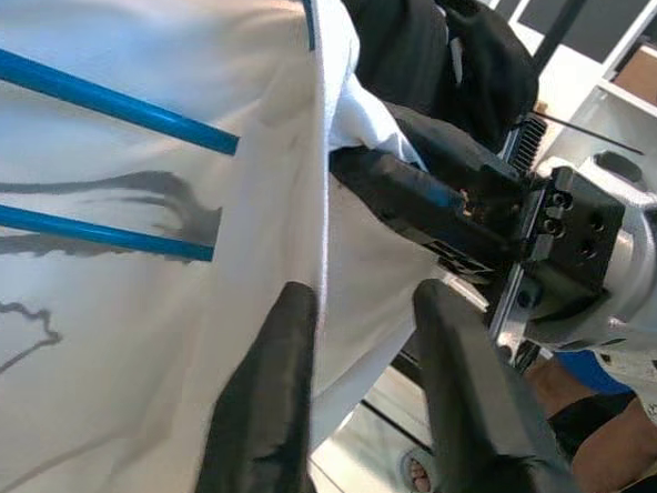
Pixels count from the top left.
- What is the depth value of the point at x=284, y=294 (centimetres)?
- The estimated depth of the point at x=284, y=294 from the camera is 9.2cm.
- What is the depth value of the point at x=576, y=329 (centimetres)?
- The estimated depth of the point at x=576, y=329 from the camera is 17.2cm.
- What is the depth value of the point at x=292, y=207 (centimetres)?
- The estimated depth of the point at x=292, y=207 from the camera is 13.3cm.
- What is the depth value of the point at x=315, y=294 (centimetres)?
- The estimated depth of the point at x=315, y=294 from the camera is 9.7cm.
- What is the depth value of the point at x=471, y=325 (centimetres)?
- The estimated depth of the point at x=471, y=325 from the camera is 7.9cm.
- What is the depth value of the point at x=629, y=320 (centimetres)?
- The estimated depth of the point at x=629, y=320 from the camera is 16.5cm.
